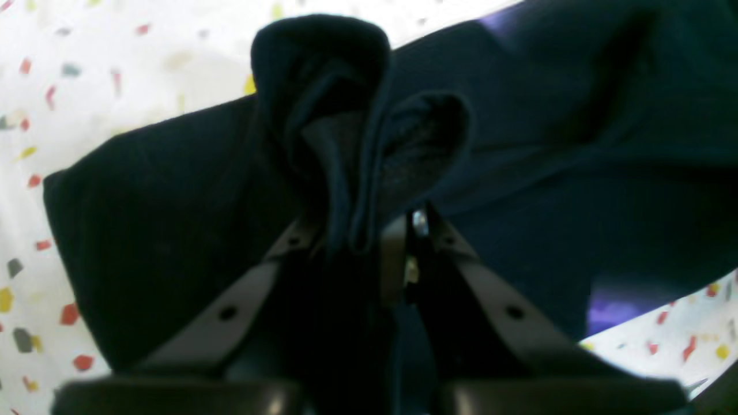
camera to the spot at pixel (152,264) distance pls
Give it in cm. About 15.1 centimetres from the camera.
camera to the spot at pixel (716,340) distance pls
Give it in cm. About 20.7 centimetres from the camera.
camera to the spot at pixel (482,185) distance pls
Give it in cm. About 16.6 centimetres from the camera.
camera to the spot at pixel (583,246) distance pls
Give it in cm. About 17.9 centimetres from the camera.
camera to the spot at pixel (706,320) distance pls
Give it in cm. About 20.4 centimetres from the camera.
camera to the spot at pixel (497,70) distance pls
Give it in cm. About 17.1 centimetres from the camera.
